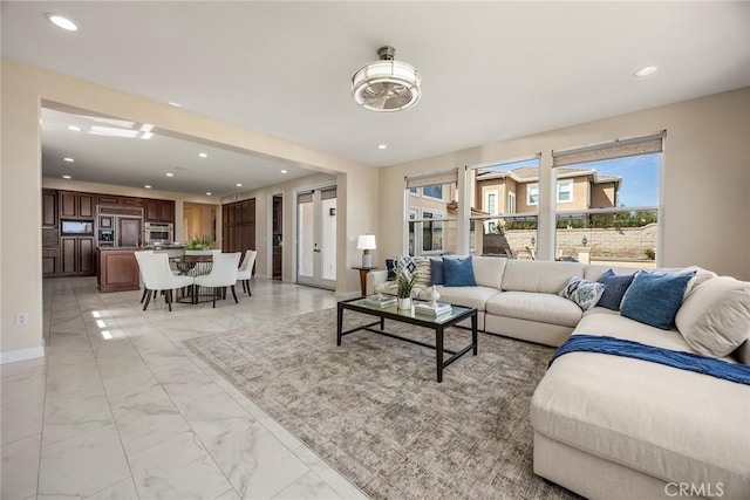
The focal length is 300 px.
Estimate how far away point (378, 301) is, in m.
3.15
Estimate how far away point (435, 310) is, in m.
2.70
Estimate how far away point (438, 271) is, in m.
4.23
